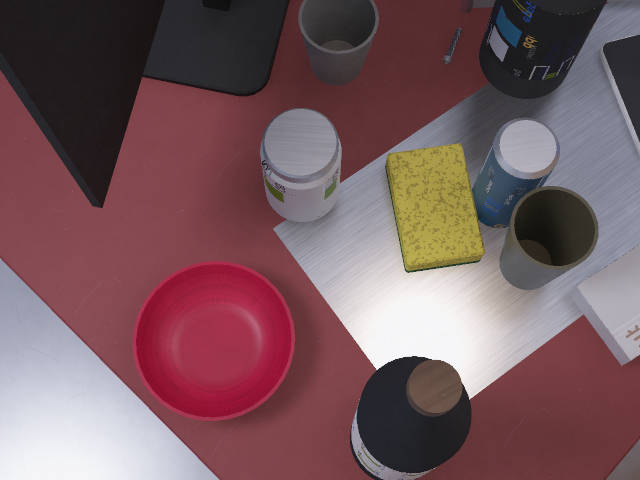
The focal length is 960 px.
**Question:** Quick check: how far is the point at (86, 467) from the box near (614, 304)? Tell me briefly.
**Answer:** 897mm or so.

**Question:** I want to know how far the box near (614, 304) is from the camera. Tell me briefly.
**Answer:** I'd estimate 829mm.

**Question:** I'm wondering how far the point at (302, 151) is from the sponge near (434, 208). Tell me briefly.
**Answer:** Around 145mm, point to point.

